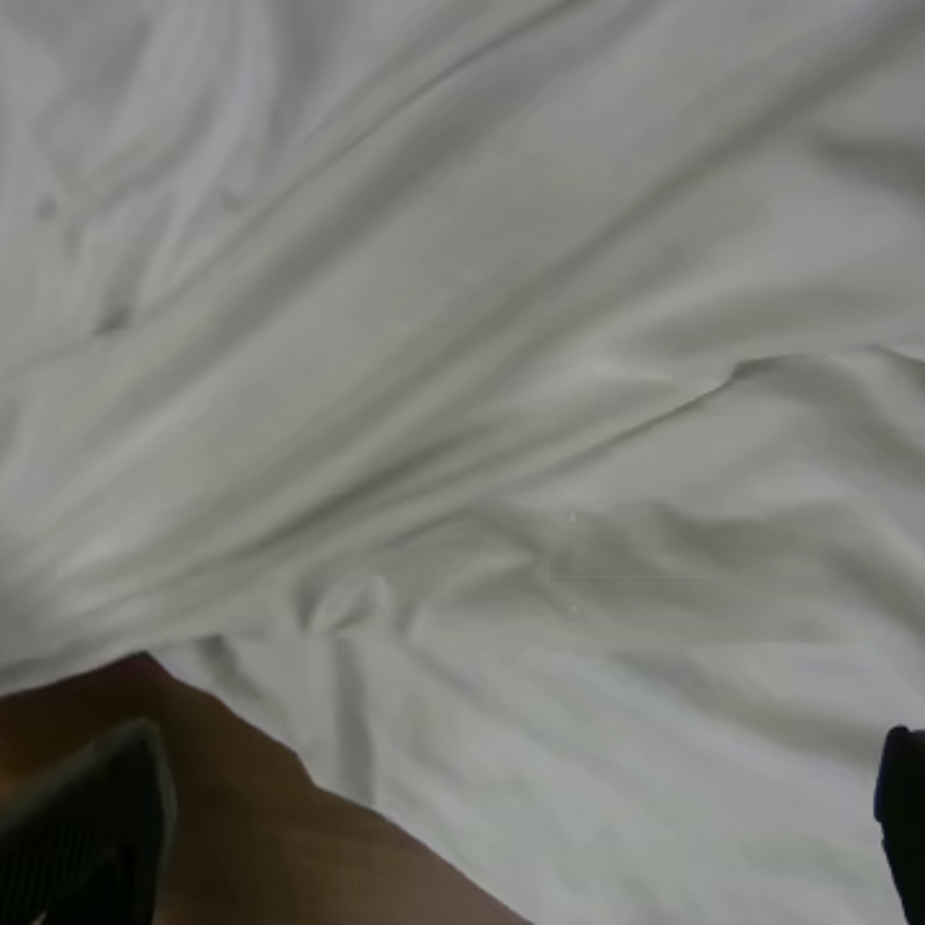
gap fingertips the white fabric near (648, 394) ... 13 centimetres
